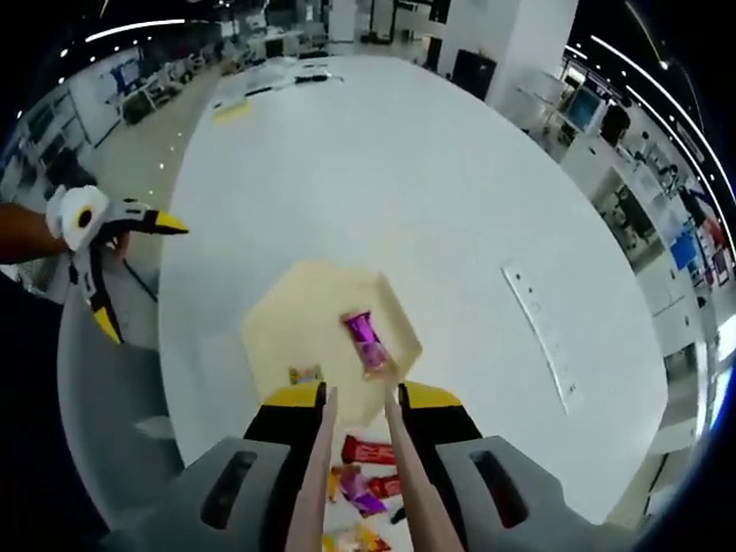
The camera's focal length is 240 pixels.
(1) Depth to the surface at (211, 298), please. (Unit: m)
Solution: 0.321 meters
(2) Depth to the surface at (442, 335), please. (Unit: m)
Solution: 0.319 meters
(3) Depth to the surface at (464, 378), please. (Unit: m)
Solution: 0.291 meters
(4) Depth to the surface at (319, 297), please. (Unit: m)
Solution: 0.328 meters
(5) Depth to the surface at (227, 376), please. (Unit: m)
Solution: 0.272 meters
